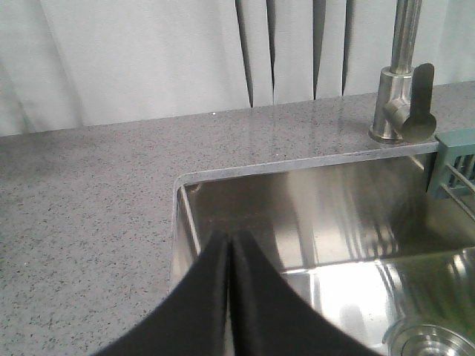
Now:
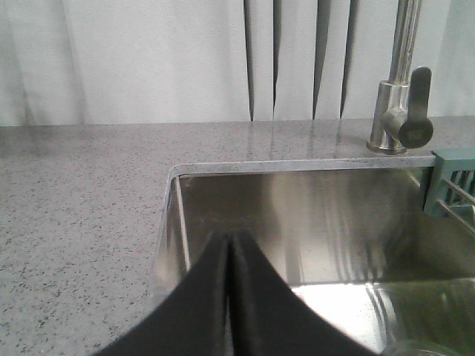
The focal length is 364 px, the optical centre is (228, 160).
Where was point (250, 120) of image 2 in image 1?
[250, 106]
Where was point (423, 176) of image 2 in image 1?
[427, 160]
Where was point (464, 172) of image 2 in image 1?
[467, 156]
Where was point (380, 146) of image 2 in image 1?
[383, 135]
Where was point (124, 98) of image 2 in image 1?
[120, 97]
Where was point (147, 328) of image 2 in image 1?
on the gripper
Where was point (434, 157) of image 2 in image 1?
[437, 143]
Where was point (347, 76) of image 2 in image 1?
[348, 54]
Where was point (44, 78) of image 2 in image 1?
[37, 85]
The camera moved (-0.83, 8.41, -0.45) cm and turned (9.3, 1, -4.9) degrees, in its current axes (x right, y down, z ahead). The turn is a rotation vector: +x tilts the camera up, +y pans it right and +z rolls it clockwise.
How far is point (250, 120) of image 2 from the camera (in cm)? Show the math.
In image 1: (250, 106)
Lens distortion: small
Without the rotation = (250, 106) rotated by (-9.3, -1, 4.9) degrees = (245, 167)
Disparity in y = 167 - 120 = 47 px
Pixels from centre = 167 - 160 = 7 px
Depth = (focal length * move down - pixels from centre * move ahead) / disparity = (364 * 8.41 - 7 * (-0.45)) / 47 = (3061.24 - (-3.15)) / 47 = 3064.39 / 47 = 65.2 cm
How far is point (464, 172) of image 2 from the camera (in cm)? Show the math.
In image 1: (467, 156)
Lens distortion: small
Without the rotation = (467, 156) rotated by (-9.3, -1, 4.9) degrees = (459, 236)
Disparity in y = 236 - 172 = 64 px
Pixels from centre = 236 - 160 = 76 px
Depth = (focal length * move down - pixels from centre * move ahead) / disparity = (364 * 8.41 - 76 * (-0.45)) / 64 = (3061.24 - (-34.2)) / 64 = 3095.44 / 64 = 48.4 cm
